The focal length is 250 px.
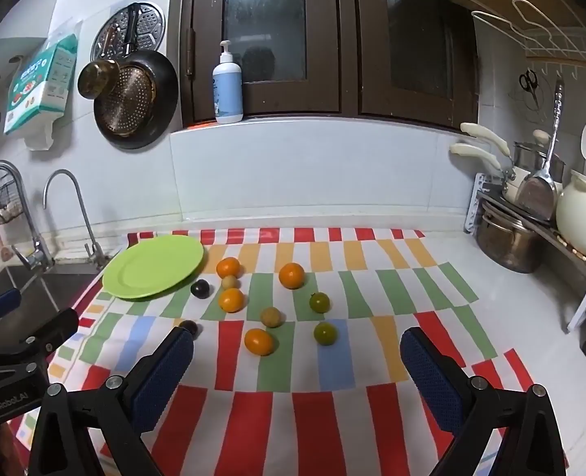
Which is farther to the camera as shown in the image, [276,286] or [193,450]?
[276,286]

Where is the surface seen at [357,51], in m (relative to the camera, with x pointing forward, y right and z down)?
(0.446, 0.145, -0.430)

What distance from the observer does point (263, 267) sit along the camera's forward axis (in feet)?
1.453

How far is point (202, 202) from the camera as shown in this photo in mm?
531

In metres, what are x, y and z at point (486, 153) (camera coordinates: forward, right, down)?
(0.409, 0.421, -0.194)

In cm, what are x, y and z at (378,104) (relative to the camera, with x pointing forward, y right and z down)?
(49.9, 19.4, -31.2)

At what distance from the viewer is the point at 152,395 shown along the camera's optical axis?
63 millimetres

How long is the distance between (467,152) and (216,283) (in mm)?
583

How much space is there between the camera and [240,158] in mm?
491

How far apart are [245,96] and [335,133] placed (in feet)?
0.715

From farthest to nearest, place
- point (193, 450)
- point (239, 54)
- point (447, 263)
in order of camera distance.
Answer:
point (239, 54), point (447, 263), point (193, 450)

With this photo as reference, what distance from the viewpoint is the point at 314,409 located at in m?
0.207

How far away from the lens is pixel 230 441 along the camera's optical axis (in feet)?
0.570

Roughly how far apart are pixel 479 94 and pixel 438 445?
762 millimetres

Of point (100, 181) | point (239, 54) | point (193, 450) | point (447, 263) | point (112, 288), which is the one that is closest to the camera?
point (193, 450)

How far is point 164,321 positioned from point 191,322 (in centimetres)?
5.4

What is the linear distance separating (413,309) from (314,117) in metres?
0.411

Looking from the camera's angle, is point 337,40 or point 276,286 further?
point 337,40

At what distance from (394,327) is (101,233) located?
70.7 cm

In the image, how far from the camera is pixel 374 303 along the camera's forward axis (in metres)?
0.348

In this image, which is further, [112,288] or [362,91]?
[362,91]

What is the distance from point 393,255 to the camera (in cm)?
46.6

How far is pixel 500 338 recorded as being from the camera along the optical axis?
0.819ft
